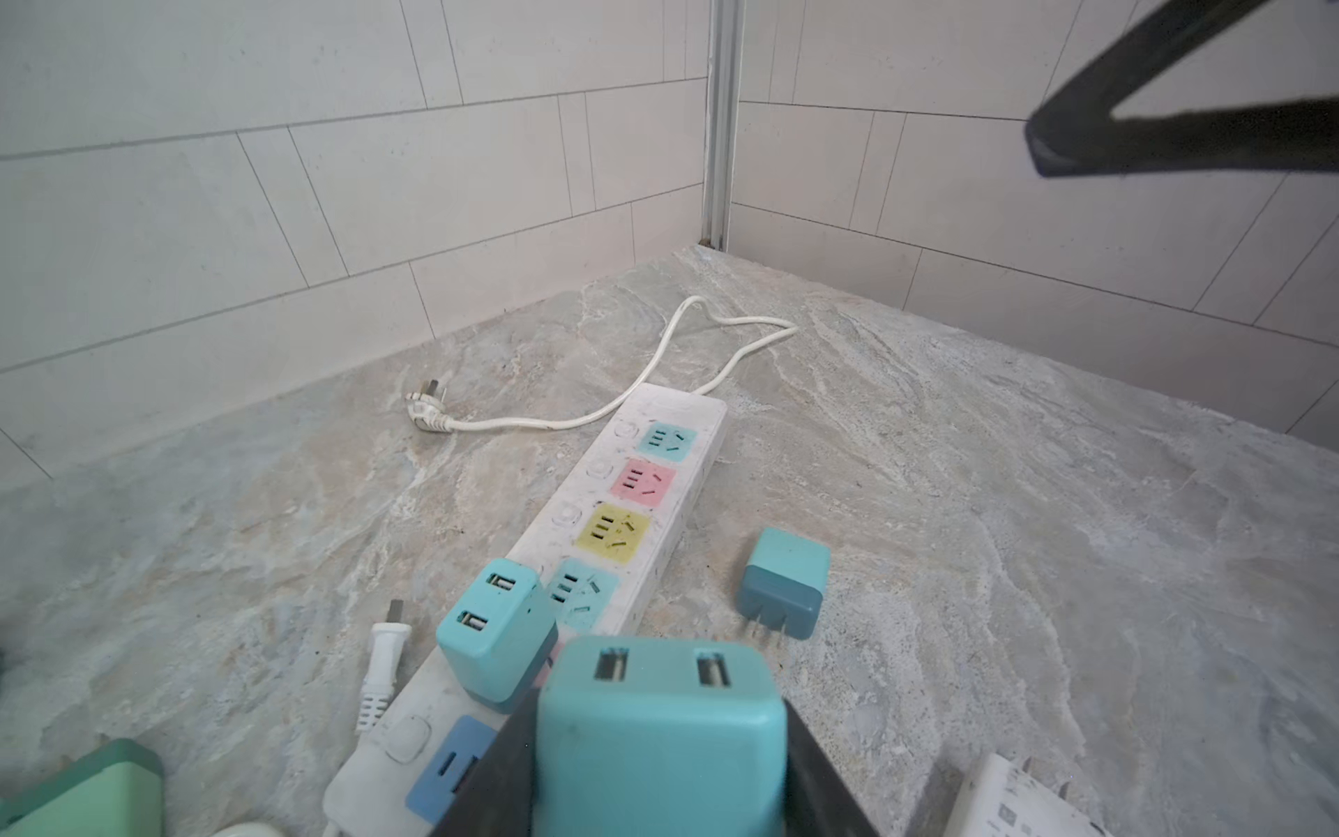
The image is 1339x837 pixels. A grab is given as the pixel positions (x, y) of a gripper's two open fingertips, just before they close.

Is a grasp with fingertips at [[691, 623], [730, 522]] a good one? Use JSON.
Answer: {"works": false, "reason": "misses"}

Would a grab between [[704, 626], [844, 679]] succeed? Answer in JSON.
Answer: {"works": false, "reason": "misses"}

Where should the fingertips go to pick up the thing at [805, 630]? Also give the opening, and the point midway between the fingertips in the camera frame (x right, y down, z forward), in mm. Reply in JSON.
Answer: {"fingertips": [[729, 568], [840, 611]], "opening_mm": 63, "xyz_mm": [74, 79, 262]}

